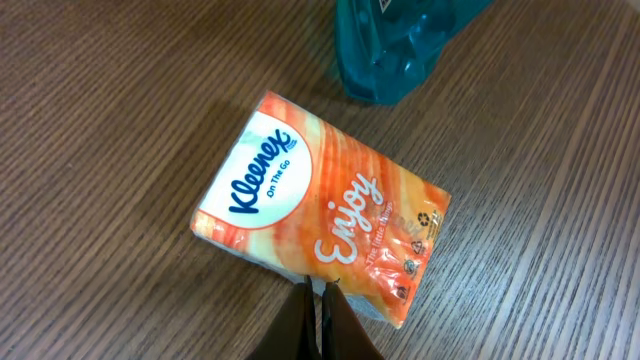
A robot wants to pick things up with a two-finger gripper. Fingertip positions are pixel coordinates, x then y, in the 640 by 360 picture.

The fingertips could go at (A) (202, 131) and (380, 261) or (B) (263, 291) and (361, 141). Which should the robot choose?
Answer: B

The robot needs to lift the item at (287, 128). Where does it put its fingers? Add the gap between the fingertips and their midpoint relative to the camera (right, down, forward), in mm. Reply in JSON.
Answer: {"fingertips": [[274, 305], [358, 133]], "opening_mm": 73, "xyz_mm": [1, 12, 123]}

